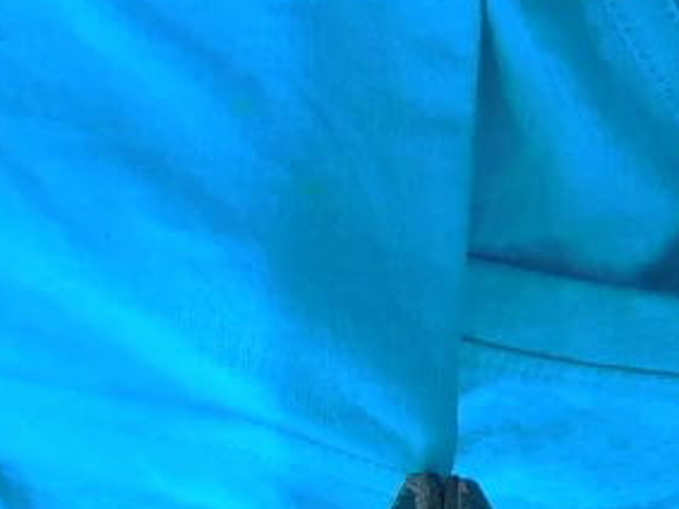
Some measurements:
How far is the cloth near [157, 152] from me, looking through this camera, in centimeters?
17.9 cm

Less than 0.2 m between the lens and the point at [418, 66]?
Yes

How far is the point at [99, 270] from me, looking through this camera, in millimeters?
186 mm

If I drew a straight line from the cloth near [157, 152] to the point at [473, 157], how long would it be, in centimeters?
5.8 cm

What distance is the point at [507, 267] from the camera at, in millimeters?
176 mm

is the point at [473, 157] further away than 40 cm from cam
No

